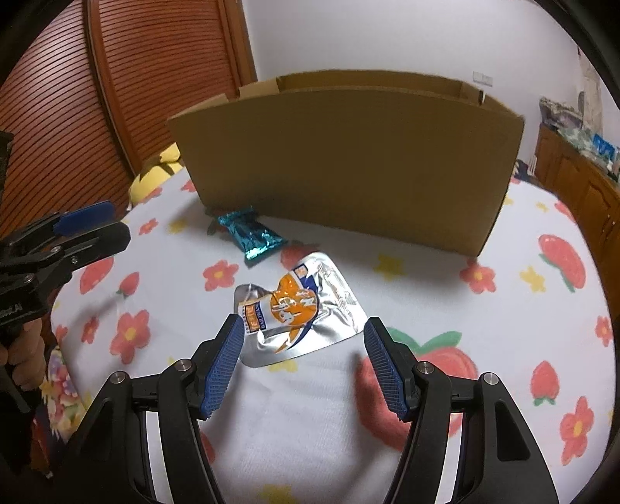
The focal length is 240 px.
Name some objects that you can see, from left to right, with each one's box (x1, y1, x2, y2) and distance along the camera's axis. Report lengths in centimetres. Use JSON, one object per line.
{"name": "yellow plush toy", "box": [129, 143, 184, 206], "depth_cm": 54.8}
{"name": "brown cardboard box", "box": [168, 70, 524, 256], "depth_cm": 12.7}
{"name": "blue foil candy wrapper", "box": [217, 207, 286, 261], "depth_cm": 20.5}
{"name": "silver foil packet", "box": [234, 252, 367, 367], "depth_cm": 15.3}

